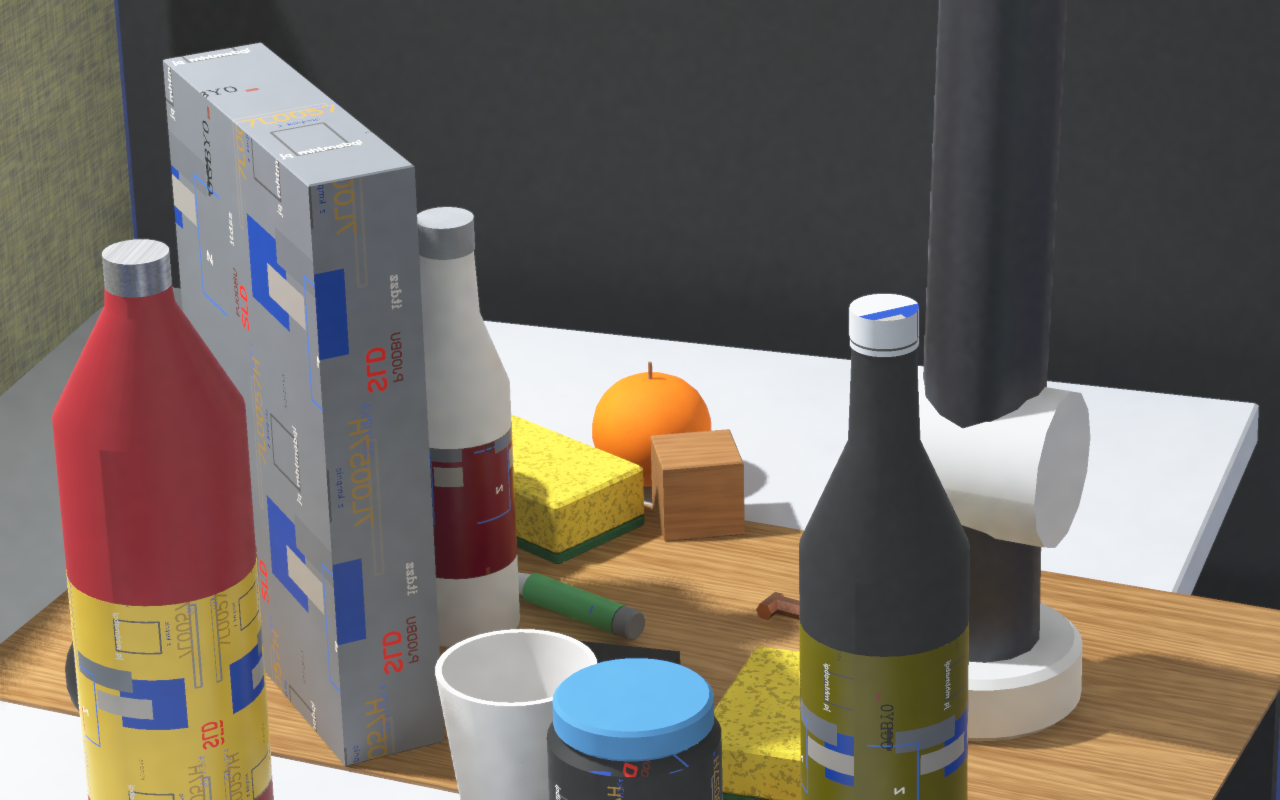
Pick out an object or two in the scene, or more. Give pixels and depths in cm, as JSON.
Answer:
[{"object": "cube", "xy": [697, 485], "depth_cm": 217.0}, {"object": "box", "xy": [317, 384], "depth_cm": 187.9}]

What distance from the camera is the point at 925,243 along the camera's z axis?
2426 mm

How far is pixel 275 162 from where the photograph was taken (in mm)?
1869

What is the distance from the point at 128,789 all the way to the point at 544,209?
752 mm

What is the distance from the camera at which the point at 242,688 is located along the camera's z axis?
6.003 ft

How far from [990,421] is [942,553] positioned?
202mm

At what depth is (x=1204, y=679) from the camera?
79.56 inches

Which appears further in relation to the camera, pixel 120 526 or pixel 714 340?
pixel 714 340

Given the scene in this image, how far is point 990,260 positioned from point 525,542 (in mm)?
392

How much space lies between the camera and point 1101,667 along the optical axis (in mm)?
2036

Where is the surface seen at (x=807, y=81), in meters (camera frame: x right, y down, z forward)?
(0.102, -0.195, 2.407)

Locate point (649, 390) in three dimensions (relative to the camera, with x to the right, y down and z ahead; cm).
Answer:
(0.5, -0.5, 221.9)

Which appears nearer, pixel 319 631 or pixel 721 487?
pixel 319 631

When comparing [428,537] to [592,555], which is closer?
[428,537]

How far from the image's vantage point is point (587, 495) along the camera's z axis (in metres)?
2.16

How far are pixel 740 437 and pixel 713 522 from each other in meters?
0.14

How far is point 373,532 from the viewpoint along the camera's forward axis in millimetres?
1917

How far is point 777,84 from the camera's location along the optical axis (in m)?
2.41
